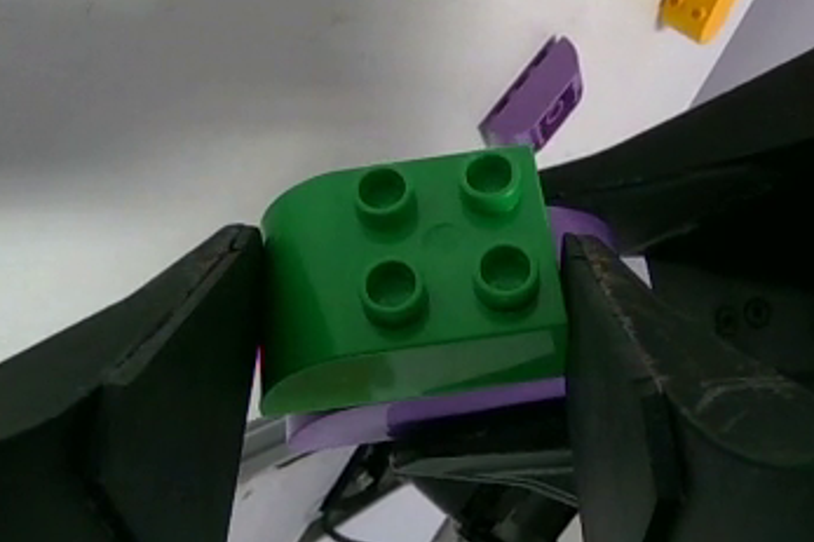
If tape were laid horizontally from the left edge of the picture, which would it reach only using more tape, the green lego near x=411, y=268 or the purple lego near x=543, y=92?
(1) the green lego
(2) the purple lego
(2)
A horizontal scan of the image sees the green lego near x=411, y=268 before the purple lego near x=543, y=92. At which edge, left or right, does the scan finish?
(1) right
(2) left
(1)
